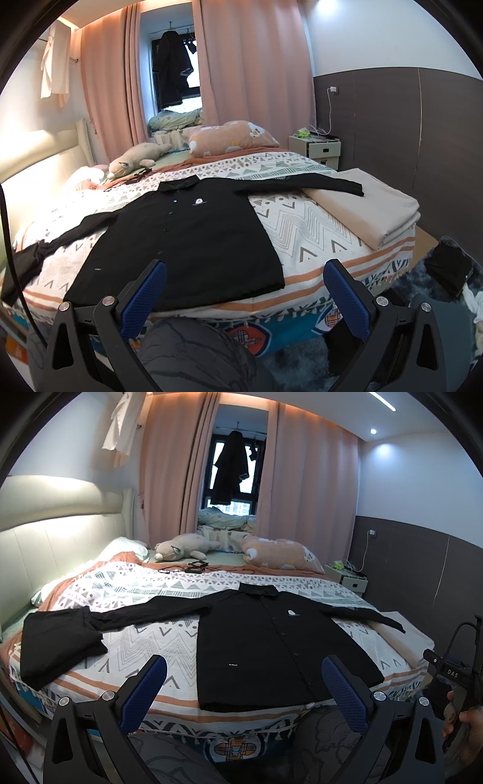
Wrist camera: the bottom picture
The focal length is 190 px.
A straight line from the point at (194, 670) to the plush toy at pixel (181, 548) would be 1.15 metres long.
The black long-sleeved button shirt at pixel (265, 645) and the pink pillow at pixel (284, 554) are 1.03 metres apart.
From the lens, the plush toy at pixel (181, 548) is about 1.33 metres away.
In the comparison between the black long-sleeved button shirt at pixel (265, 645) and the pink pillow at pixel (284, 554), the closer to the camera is the black long-sleeved button shirt.
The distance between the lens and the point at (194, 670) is 0.39 metres.
